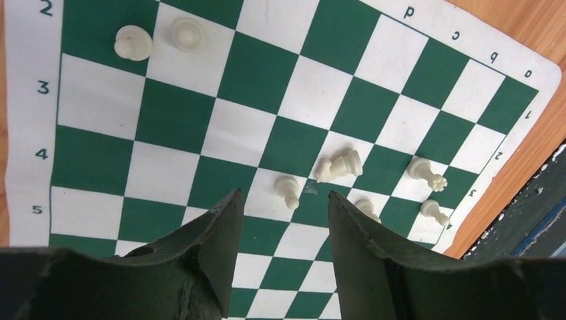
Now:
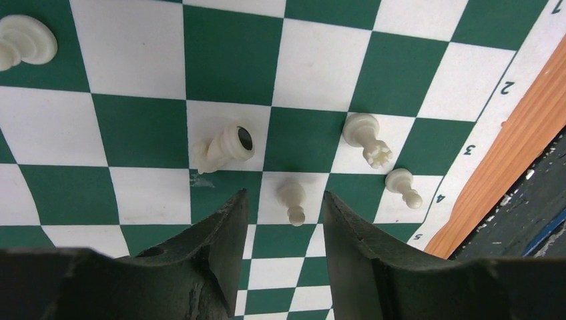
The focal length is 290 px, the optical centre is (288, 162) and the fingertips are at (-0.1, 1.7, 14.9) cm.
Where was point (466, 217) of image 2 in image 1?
[460, 244]
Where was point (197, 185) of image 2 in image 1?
[307, 191]
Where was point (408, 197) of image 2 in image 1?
[439, 218]
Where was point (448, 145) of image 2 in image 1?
[462, 187]
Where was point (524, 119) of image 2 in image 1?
[503, 177]
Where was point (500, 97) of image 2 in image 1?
[494, 161]
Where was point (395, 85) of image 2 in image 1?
[443, 143]
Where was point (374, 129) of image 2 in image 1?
[429, 168]
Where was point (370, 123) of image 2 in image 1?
[427, 164]
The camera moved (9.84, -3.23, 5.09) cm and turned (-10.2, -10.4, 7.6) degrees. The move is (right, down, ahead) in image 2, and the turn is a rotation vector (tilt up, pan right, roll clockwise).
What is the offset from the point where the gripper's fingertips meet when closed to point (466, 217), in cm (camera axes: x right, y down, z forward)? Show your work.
Same point in image 1: (460, 244)
Lens distortion: small
Without the rotation = (460, 244) rotated by (10.2, 10.4, -7.6) degrees = (541, 169)
Disparity in x = 541 - 466 = 75 px
Pixels from centre = 541 - 288 = 253 px
Depth = (focal length · move right - pixels from centre · move ahead) / disparity = (290 · 9.84 - 253 · 5.09) / 75 = (2853.6 - 1287.77) / 75 = 1565.83 / 75 = 20.9 cm
Right of the camera ≈ 13.1 cm
Down from the camera ≈ 3.9 cm
From the fingertips = (right, down, depth) - fingertips = (13.1, 3.9, 20.9) - (-0.1, 1.7, 14.9) = (13.2, 2.2, 6.0) cm
Between the fingers? no
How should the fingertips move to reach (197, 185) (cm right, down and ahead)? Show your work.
Same point in image 1: (307, 191)
Lens distortion: small
Without the rotation = (307, 191) rotated by (10.2, 10.4, -7.6) degrees = (361, 133)
Disparity in x = 361 - 197 = 164 px
Pixels from centre = 361 - 288 = 73 px
Depth = (focal length · move right - pixels from centre · move ahead) / disparity = (290 · 9.84 - 73 · 5.09) / 164 = (2853.6 - 371.57) / 164 = 2482.03 / 164 = 15.1 cm
Right of the camera = (x - centre x) · depth / focal length = (197 - 288) · 15.1 / 290 = -4.7 cm
Down from the camera = (y - centre y) · depth / focal length = (185 - 162) · 15.1 / 290 = 1.2 cm
From the fingertips = (right, down, depth) - fingertips = (-4.7, 1.2, 15.1) - (-0.1, 1.7, 14.9) = (-4.6, -0.5, 0.2) cm
Between the fingers? maybe
